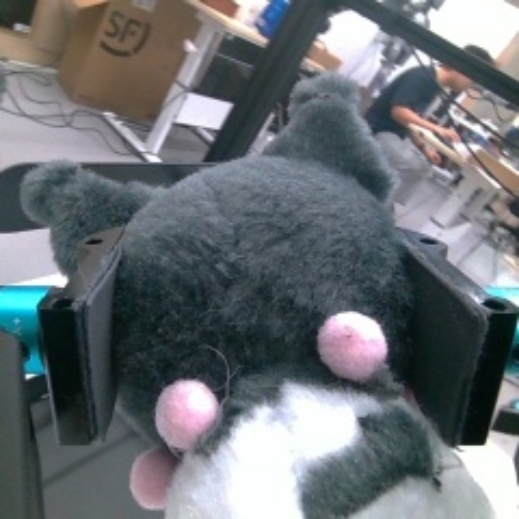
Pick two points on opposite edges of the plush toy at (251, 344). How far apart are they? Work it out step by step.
True size ~ 5.8 cm
Endpoints: (119, 388), (409, 293)
Size in the image = sqrt((409 - 119)**2 + (388 - 293)**2) = 305 px
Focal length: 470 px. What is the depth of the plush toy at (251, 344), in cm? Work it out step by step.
Depth = focal length * true size / size in the image = 470 * 5.8 / 305 = 8.9 cm
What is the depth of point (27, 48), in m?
2.428
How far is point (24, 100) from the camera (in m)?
2.121
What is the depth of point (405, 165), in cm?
306.8
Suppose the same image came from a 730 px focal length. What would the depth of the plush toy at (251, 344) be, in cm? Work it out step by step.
Depth = focal length * true size / size in the image = 730 * 5.8 / 305 = 13.9 cm
